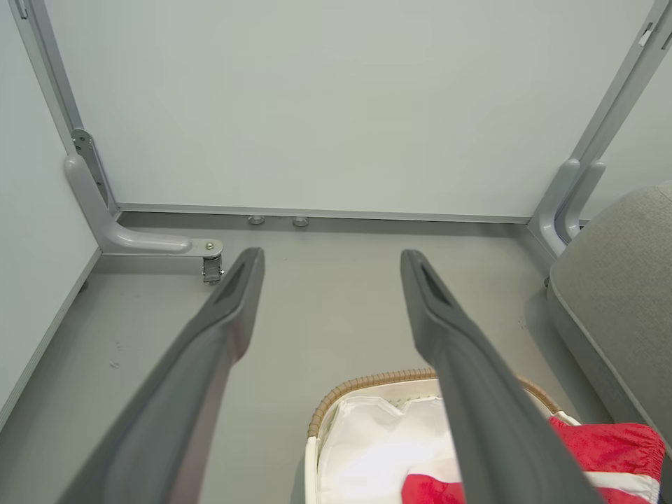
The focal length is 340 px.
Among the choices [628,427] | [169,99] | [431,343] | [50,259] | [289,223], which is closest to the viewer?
[431,343]

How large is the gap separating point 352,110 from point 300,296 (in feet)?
1.152

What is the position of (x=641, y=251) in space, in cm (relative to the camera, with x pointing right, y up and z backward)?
(39.9, 0.0, -44.8)

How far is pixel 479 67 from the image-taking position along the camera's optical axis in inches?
22.31

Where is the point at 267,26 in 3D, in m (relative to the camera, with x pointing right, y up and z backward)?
(-0.101, 0.337, -0.489)

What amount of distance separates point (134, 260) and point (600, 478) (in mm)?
752

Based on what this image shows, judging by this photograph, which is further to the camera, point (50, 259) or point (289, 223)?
point (289, 223)

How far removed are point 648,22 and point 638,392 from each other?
592 millimetres

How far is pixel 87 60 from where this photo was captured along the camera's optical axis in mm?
485

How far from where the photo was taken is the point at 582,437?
34.2 centimetres

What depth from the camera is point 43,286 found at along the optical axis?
43.2 centimetres

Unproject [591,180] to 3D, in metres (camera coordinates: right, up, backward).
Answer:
(0.552, 0.156, -0.742)

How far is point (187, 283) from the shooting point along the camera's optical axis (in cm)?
64.4

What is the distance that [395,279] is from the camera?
0.715m

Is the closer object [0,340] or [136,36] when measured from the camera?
[0,340]

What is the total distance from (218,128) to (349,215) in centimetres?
32.0

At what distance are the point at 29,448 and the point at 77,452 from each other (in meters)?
0.065

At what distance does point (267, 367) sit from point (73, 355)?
0.304 metres

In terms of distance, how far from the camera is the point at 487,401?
65 mm

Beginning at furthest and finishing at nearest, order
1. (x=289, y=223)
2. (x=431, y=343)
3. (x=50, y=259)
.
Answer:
(x=289, y=223) → (x=50, y=259) → (x=431, y=343)

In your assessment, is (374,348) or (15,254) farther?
(374,348)

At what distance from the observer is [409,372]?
0.403 metres

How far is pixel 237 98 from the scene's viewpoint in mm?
554
